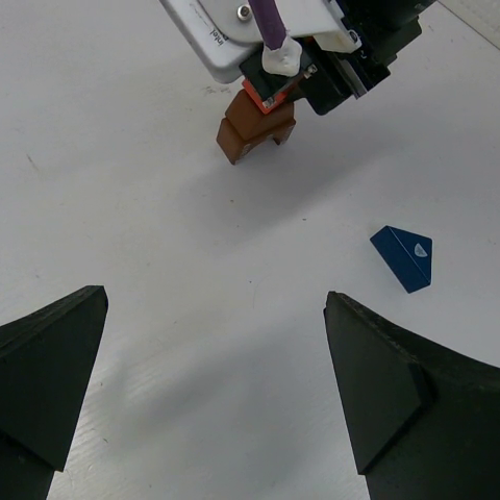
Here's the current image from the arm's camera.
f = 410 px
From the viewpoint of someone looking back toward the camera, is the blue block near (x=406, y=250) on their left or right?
left
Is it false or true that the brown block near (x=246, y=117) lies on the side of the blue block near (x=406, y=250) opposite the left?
false
